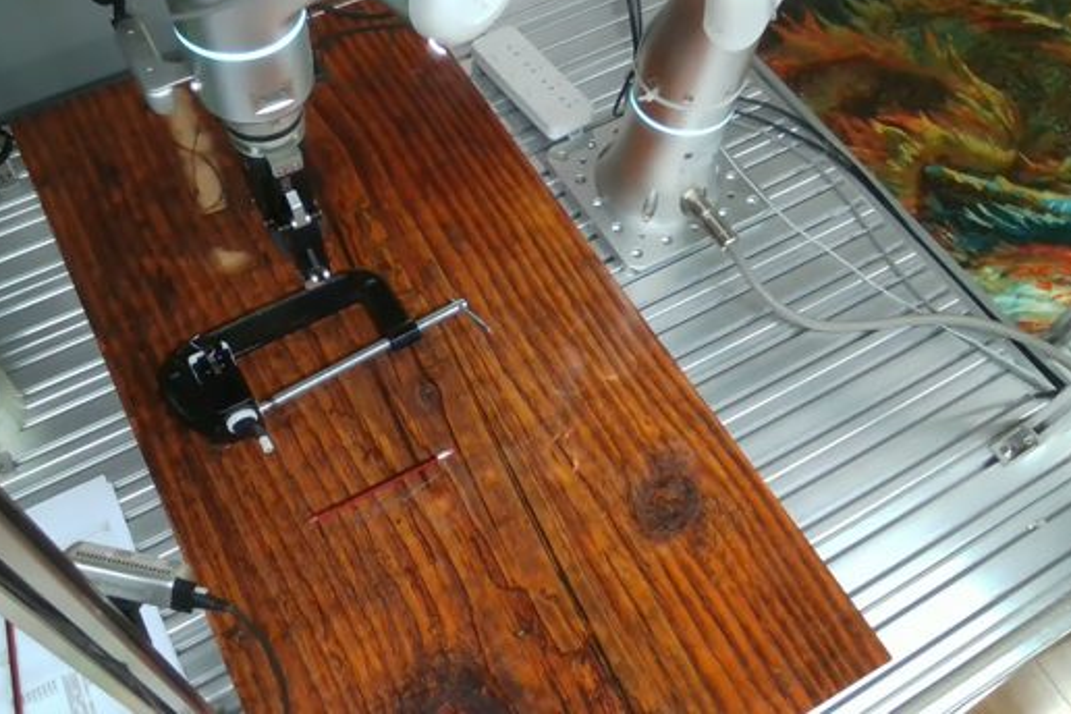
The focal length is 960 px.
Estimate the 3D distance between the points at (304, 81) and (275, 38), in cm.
6.5
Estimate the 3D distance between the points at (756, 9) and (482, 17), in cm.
40.6
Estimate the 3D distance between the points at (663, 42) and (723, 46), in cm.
6.6
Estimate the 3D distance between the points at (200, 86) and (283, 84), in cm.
6.7
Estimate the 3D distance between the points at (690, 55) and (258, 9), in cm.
51.7
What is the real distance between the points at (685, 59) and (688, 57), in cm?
0.4
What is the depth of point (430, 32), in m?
0.672
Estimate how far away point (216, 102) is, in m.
0.758
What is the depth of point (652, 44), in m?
1.047
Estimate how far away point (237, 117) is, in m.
0.765
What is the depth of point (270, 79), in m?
0.738
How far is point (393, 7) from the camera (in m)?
0.679
